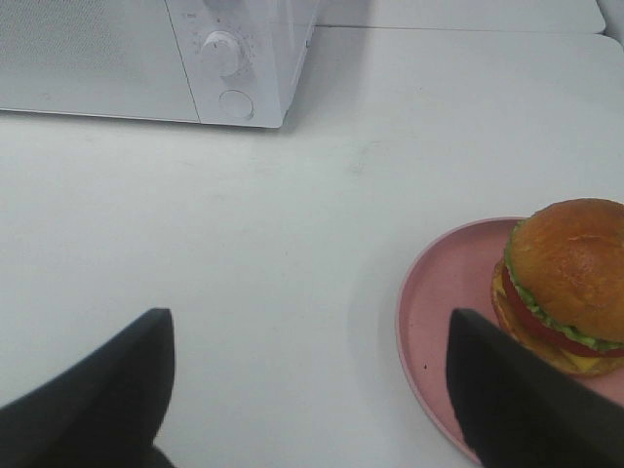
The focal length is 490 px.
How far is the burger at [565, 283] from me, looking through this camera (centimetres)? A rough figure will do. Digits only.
31
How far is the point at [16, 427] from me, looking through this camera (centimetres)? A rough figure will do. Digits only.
7
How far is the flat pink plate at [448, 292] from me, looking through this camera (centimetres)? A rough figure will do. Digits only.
40
